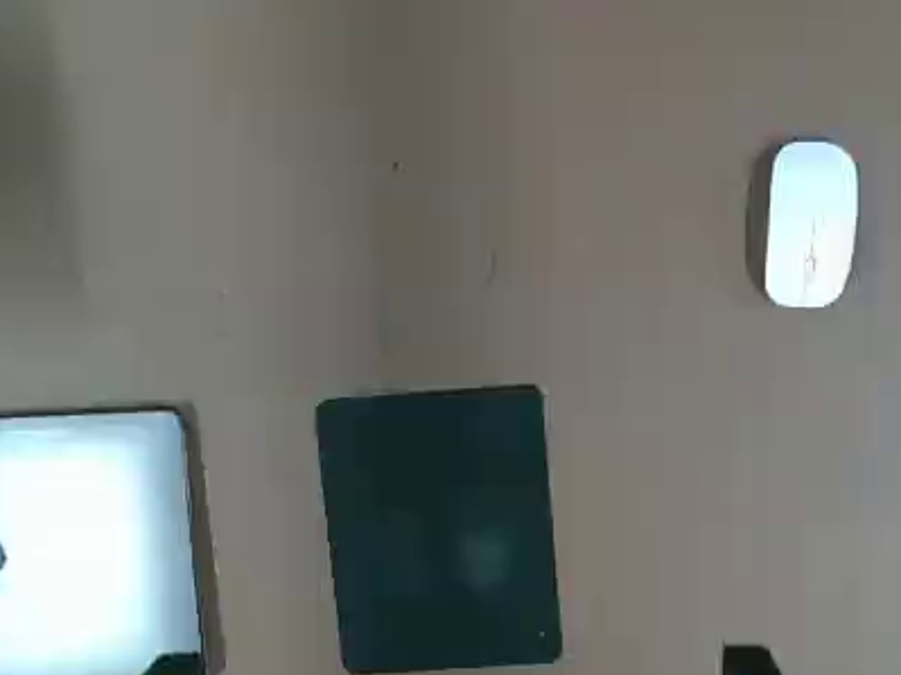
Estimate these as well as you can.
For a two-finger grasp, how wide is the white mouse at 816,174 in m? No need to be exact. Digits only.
0.06
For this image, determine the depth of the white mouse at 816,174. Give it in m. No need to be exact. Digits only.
0.58
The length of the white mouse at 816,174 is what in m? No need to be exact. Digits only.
0.11
